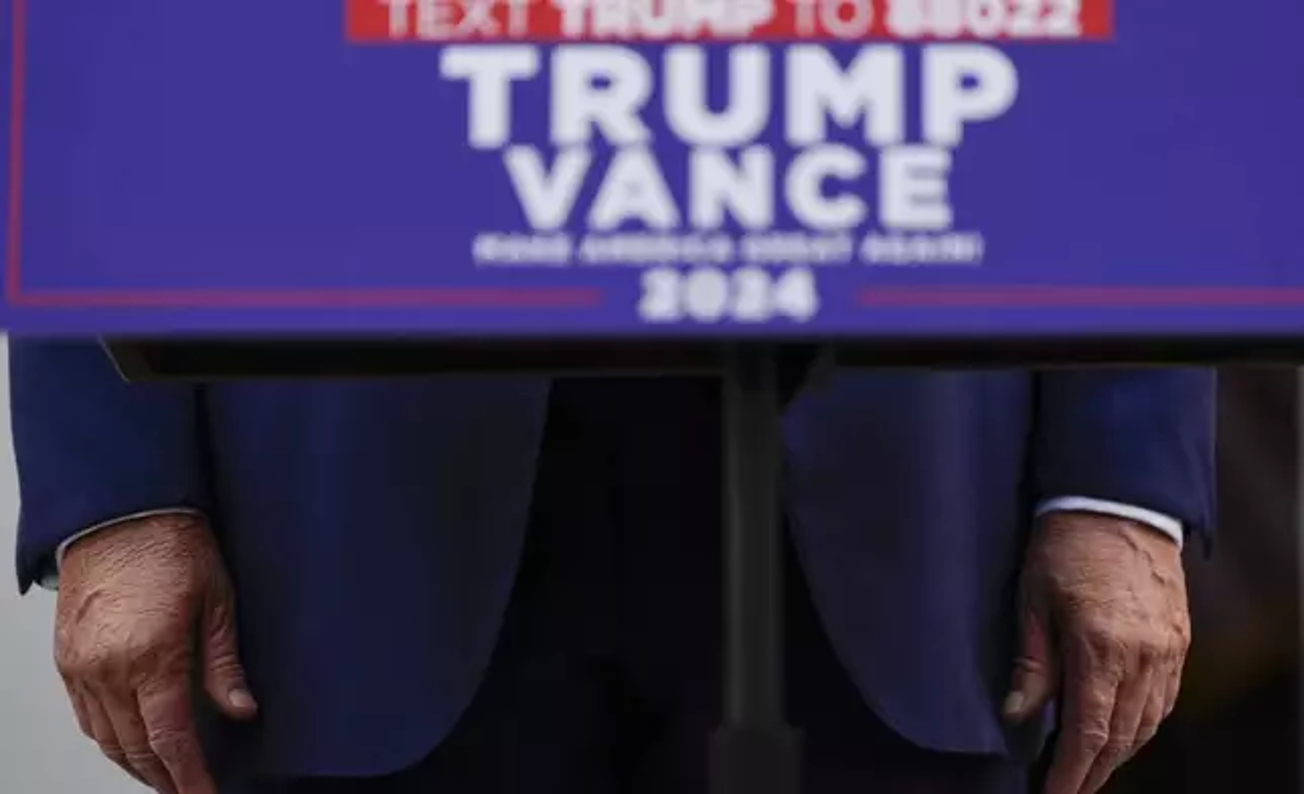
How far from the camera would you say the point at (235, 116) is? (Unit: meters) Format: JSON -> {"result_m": 1.360}
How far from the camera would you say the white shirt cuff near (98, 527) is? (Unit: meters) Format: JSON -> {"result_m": 1.787}
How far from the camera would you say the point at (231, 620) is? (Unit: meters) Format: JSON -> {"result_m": 1.805}
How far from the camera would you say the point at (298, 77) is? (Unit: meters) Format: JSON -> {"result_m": 1.363}
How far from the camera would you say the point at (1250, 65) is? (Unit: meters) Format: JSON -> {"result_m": 1.359}
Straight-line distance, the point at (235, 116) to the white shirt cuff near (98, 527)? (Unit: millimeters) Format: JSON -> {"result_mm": 503}
